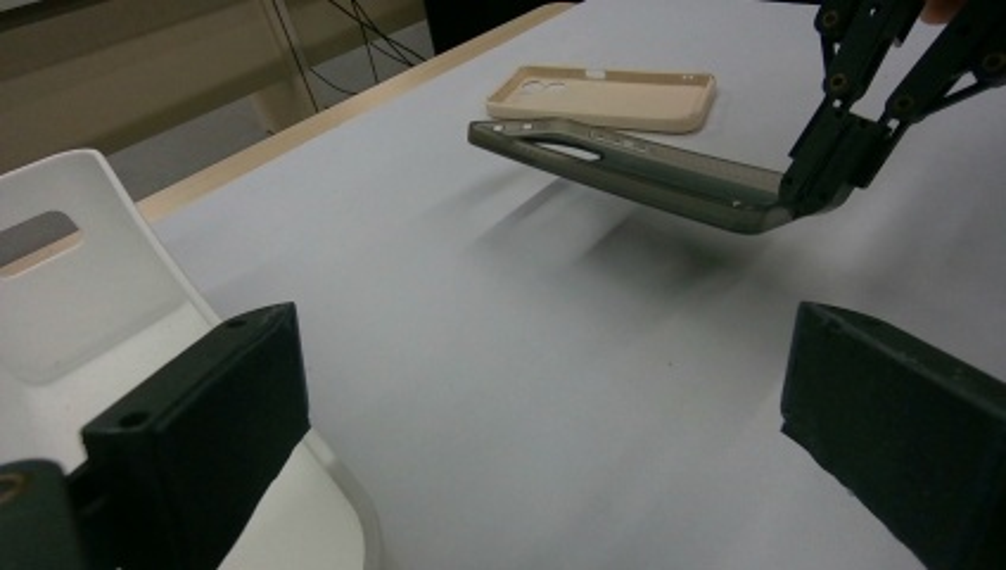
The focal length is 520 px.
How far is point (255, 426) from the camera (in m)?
0.08
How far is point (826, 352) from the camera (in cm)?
8.2
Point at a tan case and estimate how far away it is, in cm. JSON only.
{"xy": [606, 98], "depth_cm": 40.9}
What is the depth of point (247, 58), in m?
1.49
